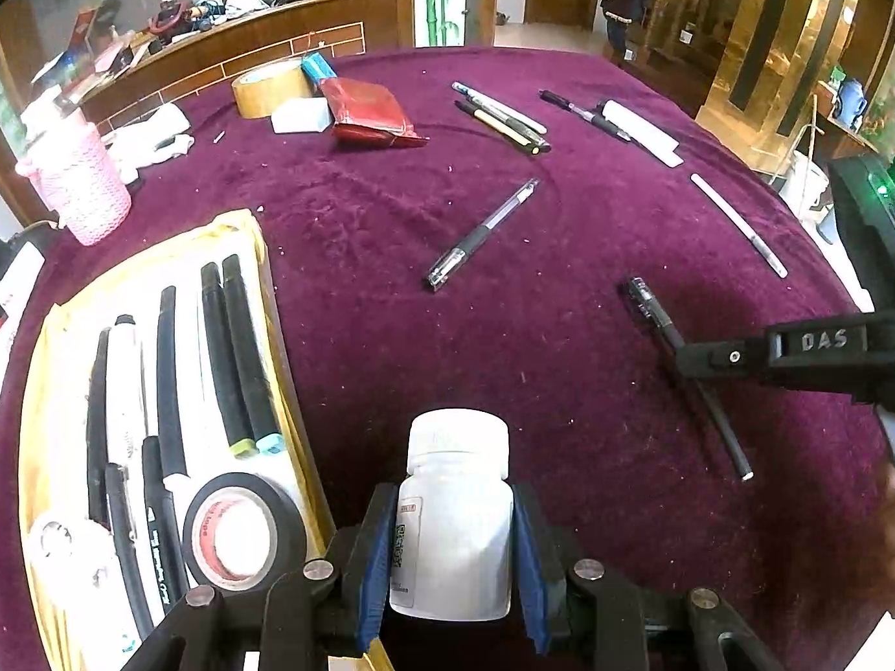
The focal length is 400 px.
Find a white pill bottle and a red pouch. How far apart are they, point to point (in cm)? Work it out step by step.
White pill bottle: pixel (454, 513), depth ≈ 9.5 cm
Red pouch: pixel (369, 114), depth ≈ 28.7 cm
Difference across the image ≈ 28.9 cm
Depth difference = 28.7 − 9.5 = 19.2 cm
Straight-line distance = √(difference across the image² + depth difference²) = √(28.9² + 19.2²) = 34.7 cm
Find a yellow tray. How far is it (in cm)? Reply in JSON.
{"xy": [241, 239], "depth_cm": 21.2}
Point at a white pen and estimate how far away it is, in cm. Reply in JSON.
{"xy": [741, 226], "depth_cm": 27.8}
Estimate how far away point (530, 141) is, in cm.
30.8
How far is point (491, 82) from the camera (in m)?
0.390
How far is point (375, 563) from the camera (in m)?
0.083
